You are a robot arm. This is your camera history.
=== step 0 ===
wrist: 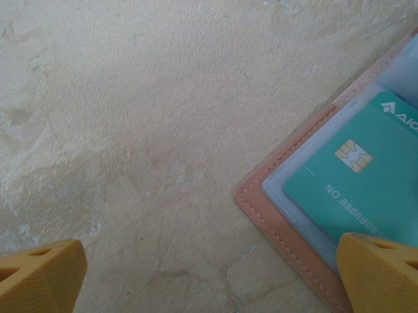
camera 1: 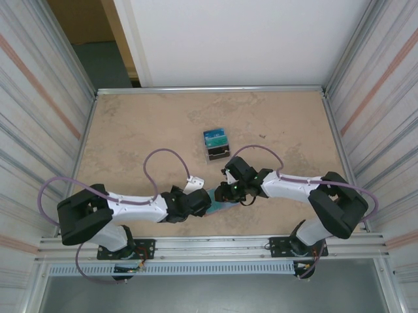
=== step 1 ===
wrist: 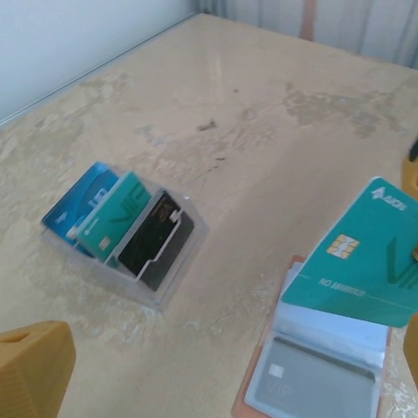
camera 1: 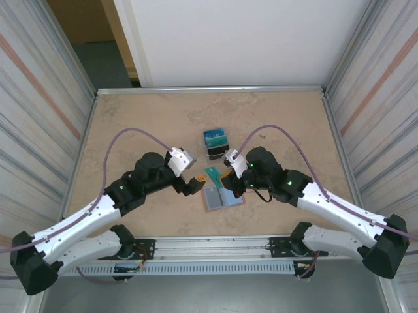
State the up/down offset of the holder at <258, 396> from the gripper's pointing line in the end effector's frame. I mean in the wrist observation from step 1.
Down 7.1in
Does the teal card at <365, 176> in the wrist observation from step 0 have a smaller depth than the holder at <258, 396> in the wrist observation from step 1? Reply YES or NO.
YES
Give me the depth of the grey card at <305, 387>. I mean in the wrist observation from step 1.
10.6in
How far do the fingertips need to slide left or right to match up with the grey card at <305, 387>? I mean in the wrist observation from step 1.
Right 2.2in
